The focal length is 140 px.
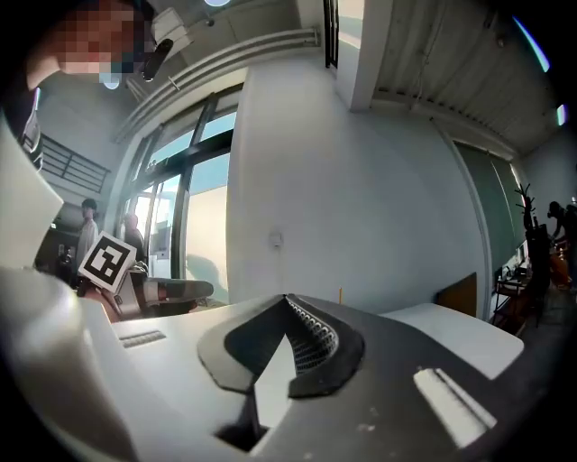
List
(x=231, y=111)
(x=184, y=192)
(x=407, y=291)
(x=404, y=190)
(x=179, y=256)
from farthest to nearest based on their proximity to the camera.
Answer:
1. (x=231, y=111)
2. (x=184, y=192)
3. (x=179, y=256)
4. (x=404, y=190)
5. (x=407, y=291)

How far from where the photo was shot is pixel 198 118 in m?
1.699

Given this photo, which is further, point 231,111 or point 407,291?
point 231,111

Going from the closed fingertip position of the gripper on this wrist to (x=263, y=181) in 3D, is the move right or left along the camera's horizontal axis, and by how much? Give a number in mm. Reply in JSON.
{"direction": "left", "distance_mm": 184}

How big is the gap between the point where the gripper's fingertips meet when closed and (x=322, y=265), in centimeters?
75.5

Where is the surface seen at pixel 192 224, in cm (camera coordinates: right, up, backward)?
(-113.8, 6.9, -140.7)

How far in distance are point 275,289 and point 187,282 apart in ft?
2.415

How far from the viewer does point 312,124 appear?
1013mm

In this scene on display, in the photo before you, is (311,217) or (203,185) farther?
(203,185)

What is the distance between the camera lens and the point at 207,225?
135.3 cm

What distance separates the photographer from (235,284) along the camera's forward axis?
2.823ft

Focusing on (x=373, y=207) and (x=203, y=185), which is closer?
(x=373, y=207)

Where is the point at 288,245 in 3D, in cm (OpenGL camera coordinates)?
(-0.2, -10.2, -86.9)

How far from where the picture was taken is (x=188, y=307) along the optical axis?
17.8 centimetres

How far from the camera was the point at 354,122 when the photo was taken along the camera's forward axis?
0.957 m

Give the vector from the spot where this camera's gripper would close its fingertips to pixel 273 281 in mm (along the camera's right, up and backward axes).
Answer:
(-94, -281, -736)

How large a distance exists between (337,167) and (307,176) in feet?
0.754

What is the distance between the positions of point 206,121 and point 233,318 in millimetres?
2923

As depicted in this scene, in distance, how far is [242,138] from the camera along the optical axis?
3.624ft

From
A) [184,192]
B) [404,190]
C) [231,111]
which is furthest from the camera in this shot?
[231,111]

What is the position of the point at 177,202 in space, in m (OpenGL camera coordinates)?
(-1.438, 0.353, -1.444)

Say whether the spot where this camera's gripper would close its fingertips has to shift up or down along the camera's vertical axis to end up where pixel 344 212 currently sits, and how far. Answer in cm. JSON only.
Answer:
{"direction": "up", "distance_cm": 16.7}

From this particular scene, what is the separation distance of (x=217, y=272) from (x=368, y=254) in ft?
4.307

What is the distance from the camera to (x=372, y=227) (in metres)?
0.797

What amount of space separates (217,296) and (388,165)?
189.1 cm

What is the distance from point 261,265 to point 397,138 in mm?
1541

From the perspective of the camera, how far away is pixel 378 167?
0.858 metres
